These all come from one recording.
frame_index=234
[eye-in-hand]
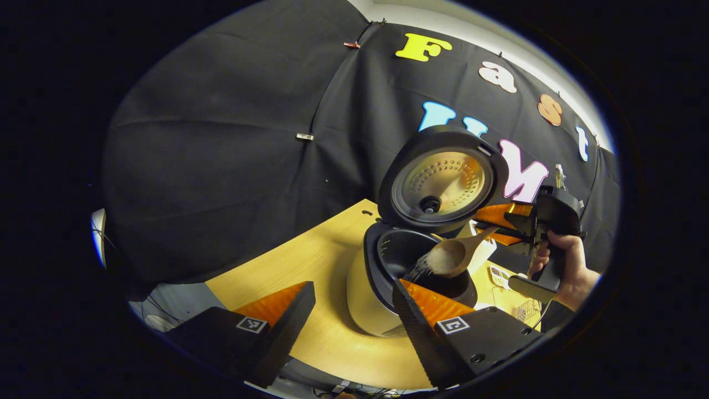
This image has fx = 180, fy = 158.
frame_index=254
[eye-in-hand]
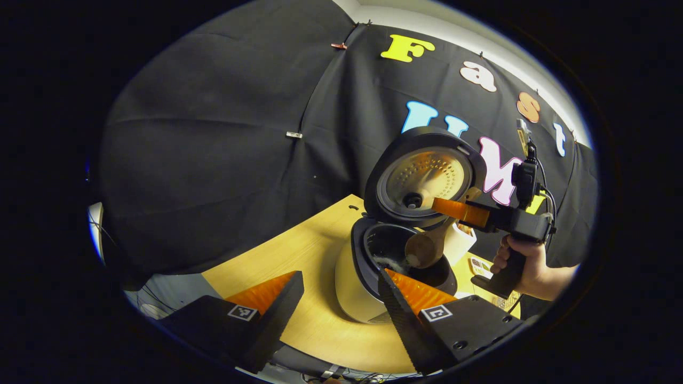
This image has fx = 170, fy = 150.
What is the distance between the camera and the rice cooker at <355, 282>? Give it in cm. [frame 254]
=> Roughly 23 cm
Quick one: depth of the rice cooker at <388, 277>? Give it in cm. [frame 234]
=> Roughly 23 cm
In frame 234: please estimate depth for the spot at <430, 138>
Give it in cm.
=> Roughly 22 cm
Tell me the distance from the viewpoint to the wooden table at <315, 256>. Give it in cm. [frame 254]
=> Roughly 39 cm
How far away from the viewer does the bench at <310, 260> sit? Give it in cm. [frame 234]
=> Roughly 38 cm
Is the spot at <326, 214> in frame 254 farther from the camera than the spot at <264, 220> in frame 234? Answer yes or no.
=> No
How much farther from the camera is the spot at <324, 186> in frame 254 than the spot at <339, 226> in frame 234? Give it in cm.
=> 38 cm
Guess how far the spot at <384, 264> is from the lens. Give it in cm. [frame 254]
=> Roughly 39 cm
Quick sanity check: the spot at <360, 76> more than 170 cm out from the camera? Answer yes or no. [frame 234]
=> No
